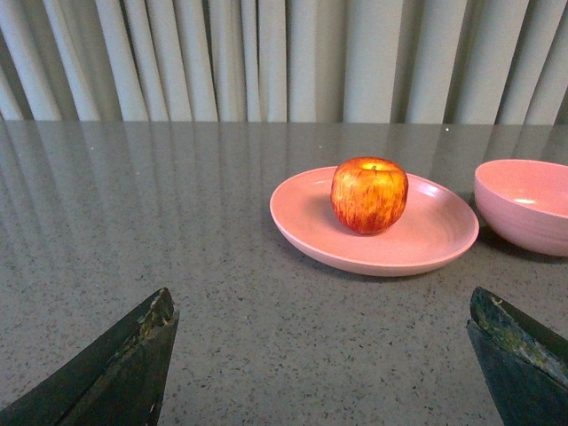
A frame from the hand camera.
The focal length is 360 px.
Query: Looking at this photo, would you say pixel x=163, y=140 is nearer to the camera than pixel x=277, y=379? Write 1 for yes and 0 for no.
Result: 0
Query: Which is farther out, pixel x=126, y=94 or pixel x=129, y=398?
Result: pixel x=126, y=94
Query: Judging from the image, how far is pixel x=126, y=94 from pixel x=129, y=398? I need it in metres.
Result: 0.726
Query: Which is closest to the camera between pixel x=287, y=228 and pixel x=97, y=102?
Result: pixel x=287, y=228
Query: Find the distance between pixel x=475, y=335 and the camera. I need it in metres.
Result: 0.095
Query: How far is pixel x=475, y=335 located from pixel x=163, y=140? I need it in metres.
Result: 0.594
